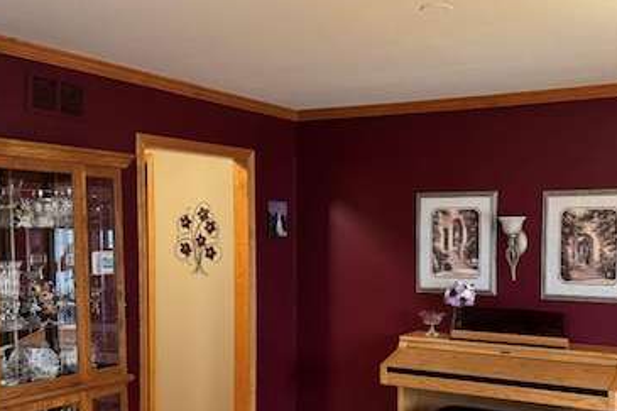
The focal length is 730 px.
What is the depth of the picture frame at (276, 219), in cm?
495.7
